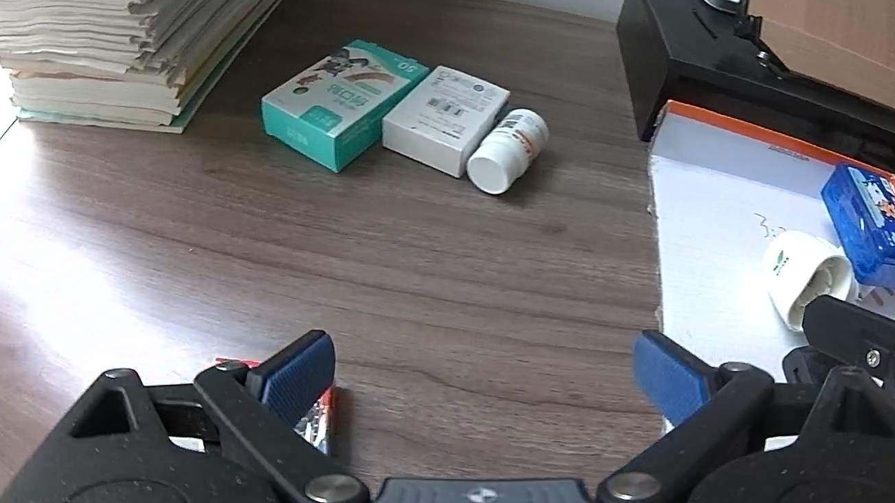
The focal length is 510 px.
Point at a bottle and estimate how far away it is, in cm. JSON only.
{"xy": [507, 152], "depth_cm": 31.0}
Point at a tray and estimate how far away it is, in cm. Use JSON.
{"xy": [707, 245], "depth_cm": 31.9}
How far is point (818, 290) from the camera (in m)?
0.263
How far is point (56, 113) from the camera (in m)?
0.317
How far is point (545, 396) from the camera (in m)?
0.241
